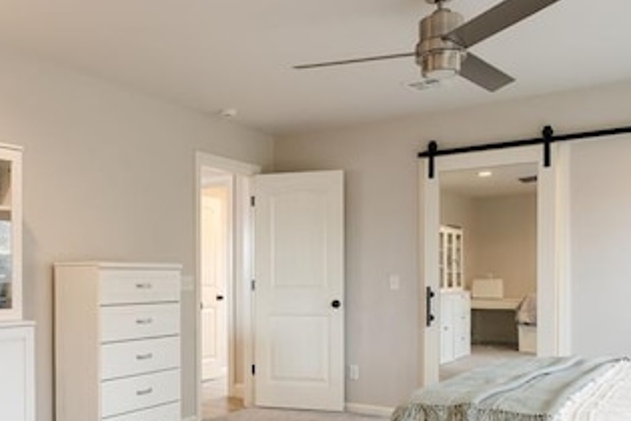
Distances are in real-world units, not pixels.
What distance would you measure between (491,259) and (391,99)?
15.4ft

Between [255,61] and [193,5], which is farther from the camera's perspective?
[255,61]

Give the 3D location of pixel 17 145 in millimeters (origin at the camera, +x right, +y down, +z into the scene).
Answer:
(-1724, -386, 3349)

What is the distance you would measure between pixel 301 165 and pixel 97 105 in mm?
2242

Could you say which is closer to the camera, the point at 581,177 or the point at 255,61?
the point at 255,61

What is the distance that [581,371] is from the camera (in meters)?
2.72

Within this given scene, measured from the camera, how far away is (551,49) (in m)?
4.05

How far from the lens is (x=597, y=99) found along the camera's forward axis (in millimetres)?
4831

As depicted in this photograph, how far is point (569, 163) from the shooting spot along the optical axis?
4852 millimetres

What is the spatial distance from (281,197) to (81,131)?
2.11m

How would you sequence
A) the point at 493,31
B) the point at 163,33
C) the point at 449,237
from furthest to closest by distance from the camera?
the point at 449,237
the point at 163,33
the point at 493,31

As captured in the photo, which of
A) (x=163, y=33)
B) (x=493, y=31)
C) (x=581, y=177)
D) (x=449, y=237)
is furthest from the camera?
(x=449, y=237)

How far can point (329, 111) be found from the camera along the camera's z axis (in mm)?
5166

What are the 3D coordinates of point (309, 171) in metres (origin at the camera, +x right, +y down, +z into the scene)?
(-0.09, -0.34, 5.69)

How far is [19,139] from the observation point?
11.3 feet

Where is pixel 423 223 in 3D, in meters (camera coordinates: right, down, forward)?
(0.83, 0.13, 5.23)

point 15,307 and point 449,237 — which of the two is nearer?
point 15,307

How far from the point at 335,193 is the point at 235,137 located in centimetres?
100

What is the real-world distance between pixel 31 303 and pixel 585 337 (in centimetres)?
380

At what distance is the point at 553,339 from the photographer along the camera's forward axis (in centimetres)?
470

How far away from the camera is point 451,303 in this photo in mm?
7391

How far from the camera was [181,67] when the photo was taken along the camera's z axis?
12.9ft

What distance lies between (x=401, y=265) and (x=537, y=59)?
1.86 m
